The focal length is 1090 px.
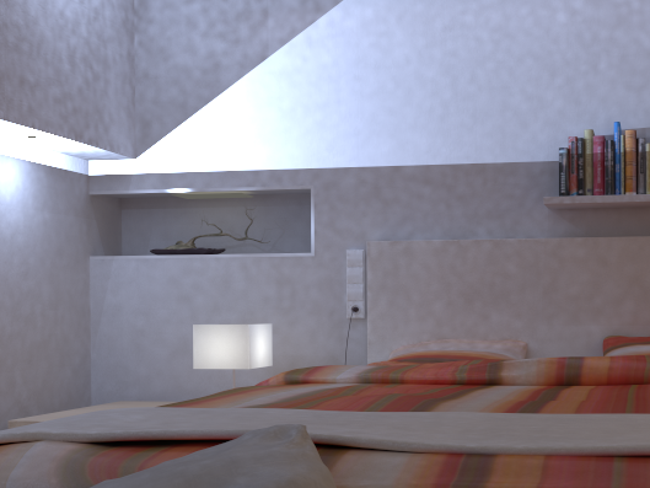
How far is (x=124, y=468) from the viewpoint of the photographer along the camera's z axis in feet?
5.44

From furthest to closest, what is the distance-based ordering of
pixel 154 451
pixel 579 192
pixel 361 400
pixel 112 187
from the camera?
pixel 112 187 → pixel 579 192 → pixel 361 400 → pixel 154 451

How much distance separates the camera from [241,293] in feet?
15.5

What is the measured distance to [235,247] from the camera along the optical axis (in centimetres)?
507

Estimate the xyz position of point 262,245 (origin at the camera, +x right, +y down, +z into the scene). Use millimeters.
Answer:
(-281, 9, 5035)

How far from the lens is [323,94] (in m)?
4.67

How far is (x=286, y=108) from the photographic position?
15.5 ft

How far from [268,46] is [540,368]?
83.9 inches

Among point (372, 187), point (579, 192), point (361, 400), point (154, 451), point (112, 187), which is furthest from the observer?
point (112, 187)

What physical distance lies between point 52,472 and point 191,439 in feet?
0.71

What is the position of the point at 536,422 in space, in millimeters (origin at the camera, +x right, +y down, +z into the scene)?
(375, 317, 1900)

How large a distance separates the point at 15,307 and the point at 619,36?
8.55 ft

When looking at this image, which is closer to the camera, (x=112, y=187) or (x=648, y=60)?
(x=648, y=60)

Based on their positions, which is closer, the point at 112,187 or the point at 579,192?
the point at 579,192

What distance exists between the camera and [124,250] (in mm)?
5228

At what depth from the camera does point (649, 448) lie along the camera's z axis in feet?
5.03

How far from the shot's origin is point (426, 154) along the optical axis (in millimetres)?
4531

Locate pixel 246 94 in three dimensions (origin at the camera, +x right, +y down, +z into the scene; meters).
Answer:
(-0.33, -0.63, 4.77)

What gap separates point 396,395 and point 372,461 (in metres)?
0.89

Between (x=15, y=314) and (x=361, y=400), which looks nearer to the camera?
(x=361, y=400)

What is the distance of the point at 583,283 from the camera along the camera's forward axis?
4213 mm

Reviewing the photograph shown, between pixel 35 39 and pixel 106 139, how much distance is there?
594mm

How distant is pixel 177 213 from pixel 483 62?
63.2 inches
